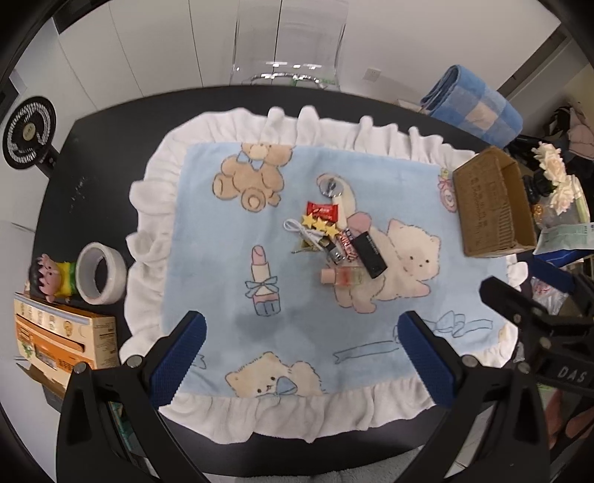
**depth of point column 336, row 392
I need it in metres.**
0.292 metres or so.

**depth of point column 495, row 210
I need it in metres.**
0.299 metres or so.

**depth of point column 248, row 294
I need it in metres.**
0.304 metres or so.

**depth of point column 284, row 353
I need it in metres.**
0.296 metres or so.

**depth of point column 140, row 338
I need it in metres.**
0.254 metres or so.

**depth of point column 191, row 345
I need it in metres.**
0.092 metres or so.

